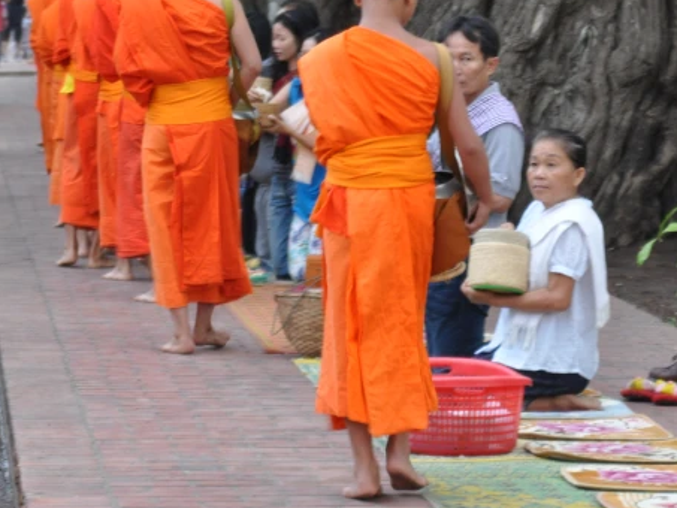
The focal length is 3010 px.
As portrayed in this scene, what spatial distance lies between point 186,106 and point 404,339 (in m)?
4.81

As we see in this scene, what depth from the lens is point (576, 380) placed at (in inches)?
493

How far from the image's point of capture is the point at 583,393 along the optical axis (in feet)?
42.7

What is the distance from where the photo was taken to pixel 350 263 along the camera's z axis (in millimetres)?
10264

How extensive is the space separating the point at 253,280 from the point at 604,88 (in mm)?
3332

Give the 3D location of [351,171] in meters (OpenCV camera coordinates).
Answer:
(0.05, -0.28, 10.27)

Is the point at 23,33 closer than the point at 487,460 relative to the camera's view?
No

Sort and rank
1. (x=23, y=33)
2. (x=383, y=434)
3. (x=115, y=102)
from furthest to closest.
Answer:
1. (x=23, y=33)
2. (x=115, y=102)
3. (x=383, y=434)

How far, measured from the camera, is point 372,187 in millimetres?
10196

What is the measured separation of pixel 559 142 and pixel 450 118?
2048 mm

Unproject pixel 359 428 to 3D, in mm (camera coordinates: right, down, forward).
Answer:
(71, 595, 10306)

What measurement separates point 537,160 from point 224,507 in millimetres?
2771

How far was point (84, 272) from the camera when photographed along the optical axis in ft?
63.4

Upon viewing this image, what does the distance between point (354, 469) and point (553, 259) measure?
2.02 metres

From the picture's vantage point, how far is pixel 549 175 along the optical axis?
40.6 feet

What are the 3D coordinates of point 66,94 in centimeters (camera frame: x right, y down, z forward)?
(-184, -108, 2031)

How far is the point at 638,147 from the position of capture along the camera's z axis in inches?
831

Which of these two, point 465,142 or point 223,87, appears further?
point 223,87

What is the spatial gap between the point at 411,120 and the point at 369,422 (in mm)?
1035

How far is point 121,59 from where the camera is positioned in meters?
14.7

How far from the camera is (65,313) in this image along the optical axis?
16796 millimetres

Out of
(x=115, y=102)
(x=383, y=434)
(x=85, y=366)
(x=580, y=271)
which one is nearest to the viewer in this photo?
(x=383, y=434)

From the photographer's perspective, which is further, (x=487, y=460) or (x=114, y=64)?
(x=114, y=64)
